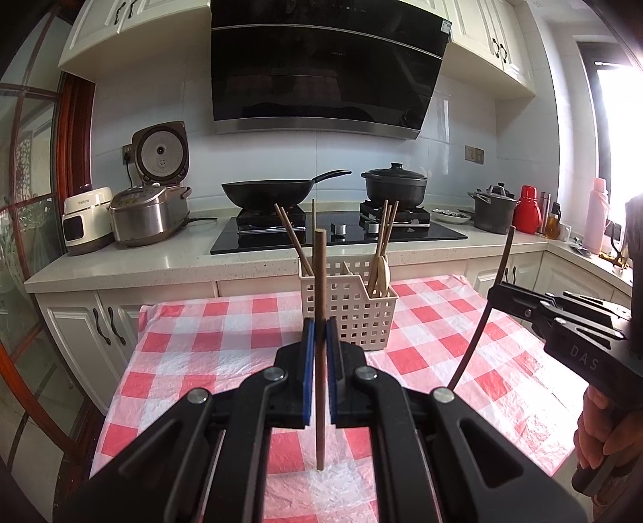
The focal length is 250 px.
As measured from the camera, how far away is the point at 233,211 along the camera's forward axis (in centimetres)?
103.8

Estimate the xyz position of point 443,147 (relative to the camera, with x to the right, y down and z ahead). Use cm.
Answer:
(68.8, -65.8, 115.4)

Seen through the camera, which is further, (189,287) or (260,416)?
(189,287)

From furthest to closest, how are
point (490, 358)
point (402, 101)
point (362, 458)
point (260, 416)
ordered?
point (402, 101)
point (490, 358)
point (362, 458)
point (260, 416)

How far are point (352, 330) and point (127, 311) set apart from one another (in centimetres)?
60.0

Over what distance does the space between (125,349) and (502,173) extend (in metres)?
2.10

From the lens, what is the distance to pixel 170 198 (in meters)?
0.70

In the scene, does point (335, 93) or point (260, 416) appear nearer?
point (260, 416)

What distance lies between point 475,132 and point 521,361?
1.42 meters

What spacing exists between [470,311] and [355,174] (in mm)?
838

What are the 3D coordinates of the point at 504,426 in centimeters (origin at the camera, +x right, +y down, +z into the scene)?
(25.7, 22.6, 21.7)

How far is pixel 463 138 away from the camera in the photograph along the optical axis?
1155 mm

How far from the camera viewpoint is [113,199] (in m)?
0.59

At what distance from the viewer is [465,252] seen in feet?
2.18

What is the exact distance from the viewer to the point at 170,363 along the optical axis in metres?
0.35

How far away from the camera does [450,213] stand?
1003 mm

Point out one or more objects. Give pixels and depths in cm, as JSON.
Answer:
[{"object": "white slotted basket", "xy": [354, 310], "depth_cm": 36.4}, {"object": "brown chopstick", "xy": [320, 281], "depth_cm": 11.6}, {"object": "pale spoon", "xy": [384, 267], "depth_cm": 38.9}, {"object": "red-checked tabletop", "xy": [209, 354], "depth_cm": 38.3}]

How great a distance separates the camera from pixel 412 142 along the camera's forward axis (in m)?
1.11
